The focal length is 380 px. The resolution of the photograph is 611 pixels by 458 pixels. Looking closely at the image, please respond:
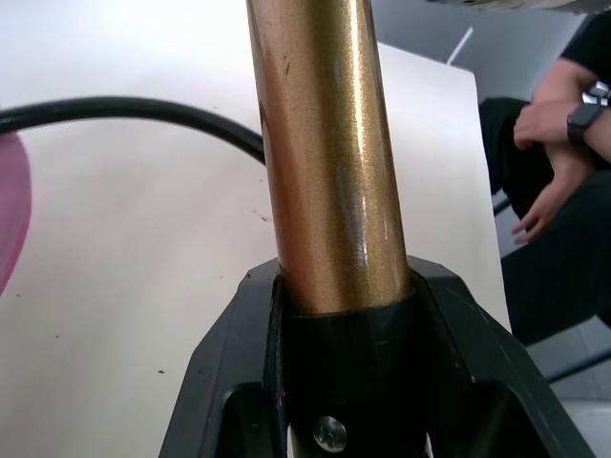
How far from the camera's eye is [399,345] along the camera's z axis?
7.0 centimetres

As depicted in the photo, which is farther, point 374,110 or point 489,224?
point 489,224

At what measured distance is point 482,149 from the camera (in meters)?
0.397

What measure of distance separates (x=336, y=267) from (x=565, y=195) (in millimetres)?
710

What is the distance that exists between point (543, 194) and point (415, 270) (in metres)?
0.722

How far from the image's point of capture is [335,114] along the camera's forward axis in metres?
0.070

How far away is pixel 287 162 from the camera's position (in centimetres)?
7.3

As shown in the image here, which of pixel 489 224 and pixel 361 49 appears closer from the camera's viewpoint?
pixel 361 49

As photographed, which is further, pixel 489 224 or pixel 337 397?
pixel 489 224

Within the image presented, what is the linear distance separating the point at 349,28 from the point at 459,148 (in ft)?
1.129

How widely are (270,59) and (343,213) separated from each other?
0.109ft

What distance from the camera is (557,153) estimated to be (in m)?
0.689

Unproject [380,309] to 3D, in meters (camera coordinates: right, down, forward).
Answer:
(0.013, 0.015, 0.069)

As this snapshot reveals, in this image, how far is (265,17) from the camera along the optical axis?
7.3 cm

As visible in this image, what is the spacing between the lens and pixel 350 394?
69mm

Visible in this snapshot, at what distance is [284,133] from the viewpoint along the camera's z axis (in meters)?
0.074

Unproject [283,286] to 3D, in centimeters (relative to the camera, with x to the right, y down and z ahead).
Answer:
(-0.6, 1.2, 7.8)

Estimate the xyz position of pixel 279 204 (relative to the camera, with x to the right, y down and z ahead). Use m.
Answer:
(-0.006, -0.004, 0.077)

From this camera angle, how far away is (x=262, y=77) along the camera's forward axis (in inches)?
3.02

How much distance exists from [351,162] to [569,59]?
98.0 centimetres
